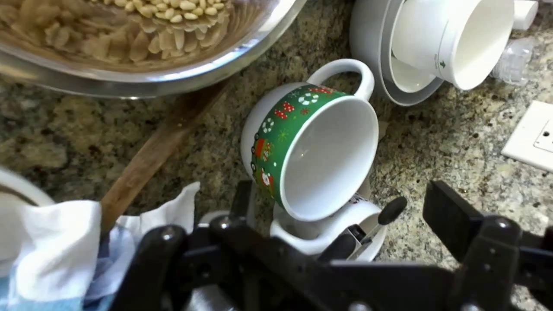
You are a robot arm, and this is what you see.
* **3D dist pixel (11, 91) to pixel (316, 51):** 25.0 cm.
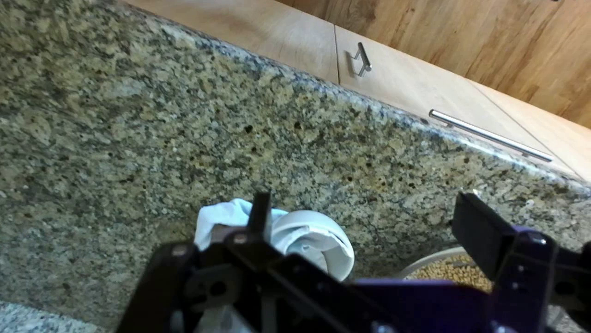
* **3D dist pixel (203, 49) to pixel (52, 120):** 23.0 cm.
